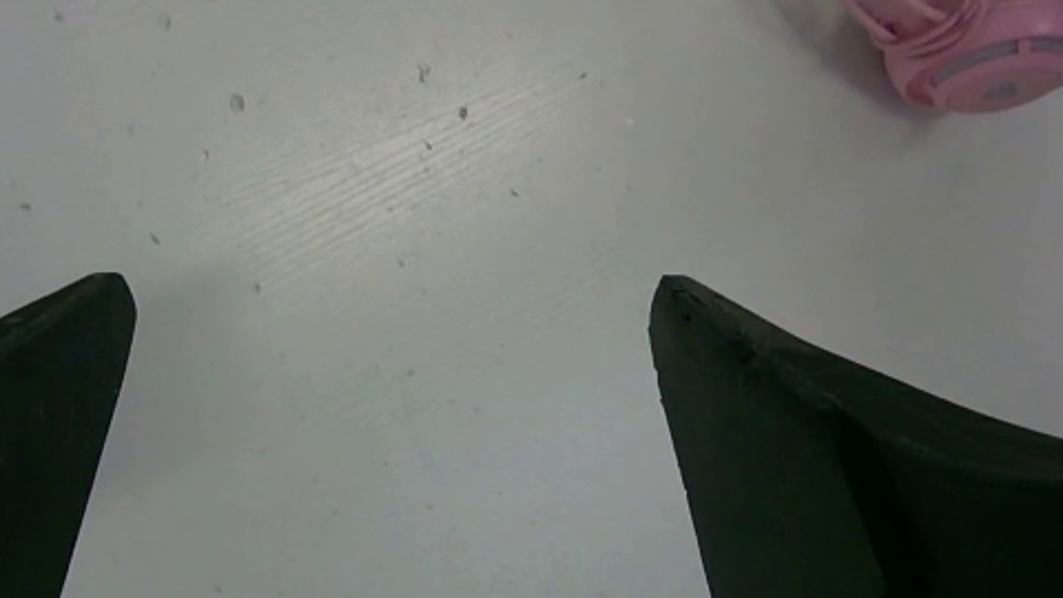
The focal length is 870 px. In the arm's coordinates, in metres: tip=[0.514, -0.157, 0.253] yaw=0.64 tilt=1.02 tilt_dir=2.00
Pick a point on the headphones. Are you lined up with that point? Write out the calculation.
Headphones: pixel (1006, 25)
Going straight down, the gripper lands at: (225, 289)
Gap right in the image ~ 0.369 m
Gap up in the image ~ 0.130 m
Image right, in the arm's axes = (cos(yaw), sin(yaw)) = (cos(0.64), sin(0.64)) = (0.802, 0.597)
Image up, in the arm's axes = (-sin(yaw), cos(yaw)) = (-0.597, 0.802)
Move = gap right * image right + gap up * image up = 0.369 * (0.802, 0.597) + 0.130 * (-0.597, 0.802) = (0.218, 0.325) m
New position = tip + move = (0.514, -0.157) + (0.218, 0.325) = (0.732, 0.168) m
Length of the move = sqrt(0.218**2 + 0.325**2) = 0.391 m
Lined up (within 0.02 m)? 0.391 >= 0.02, so no
